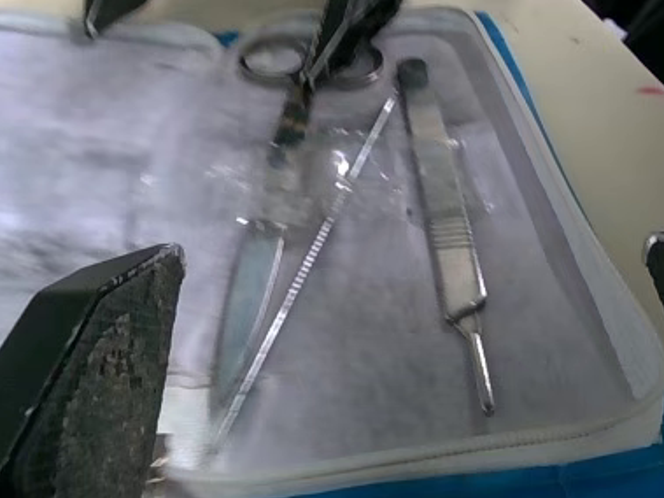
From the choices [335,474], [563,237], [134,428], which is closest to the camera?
[134,428]

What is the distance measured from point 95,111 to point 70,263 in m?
0.056

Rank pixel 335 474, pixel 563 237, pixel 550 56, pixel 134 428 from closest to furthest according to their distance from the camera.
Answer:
pixel 134 428
pixel 335 474
pixel 563 237
pixel 550 56

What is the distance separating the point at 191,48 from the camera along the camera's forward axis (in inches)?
8.07

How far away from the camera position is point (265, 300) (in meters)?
0.136

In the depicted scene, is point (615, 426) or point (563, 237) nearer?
point (615, 426)

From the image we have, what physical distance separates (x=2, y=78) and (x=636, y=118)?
0.175 m

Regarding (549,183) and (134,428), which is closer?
(134,428)

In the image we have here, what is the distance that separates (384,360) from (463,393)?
0.60 inches

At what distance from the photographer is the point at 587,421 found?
0.366 ft

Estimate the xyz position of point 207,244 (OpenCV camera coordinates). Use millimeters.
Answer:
(-26, -1, 147)

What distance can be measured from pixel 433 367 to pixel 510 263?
0.095 ft

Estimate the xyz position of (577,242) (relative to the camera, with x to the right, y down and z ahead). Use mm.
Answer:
(50, -1, 138)

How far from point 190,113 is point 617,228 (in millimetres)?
110

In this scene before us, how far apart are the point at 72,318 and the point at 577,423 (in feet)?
0.262

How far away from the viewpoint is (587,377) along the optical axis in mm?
116

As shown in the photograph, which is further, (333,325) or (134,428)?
(333,325)

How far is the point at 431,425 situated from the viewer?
0.116m

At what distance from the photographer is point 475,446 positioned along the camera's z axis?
110mm

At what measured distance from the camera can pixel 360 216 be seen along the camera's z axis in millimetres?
151

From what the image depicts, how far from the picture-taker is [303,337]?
0.426 feet

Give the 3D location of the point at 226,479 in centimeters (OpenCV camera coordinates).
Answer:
(-1.6, 3.6, 11.0)

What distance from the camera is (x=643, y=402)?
4.36 inches
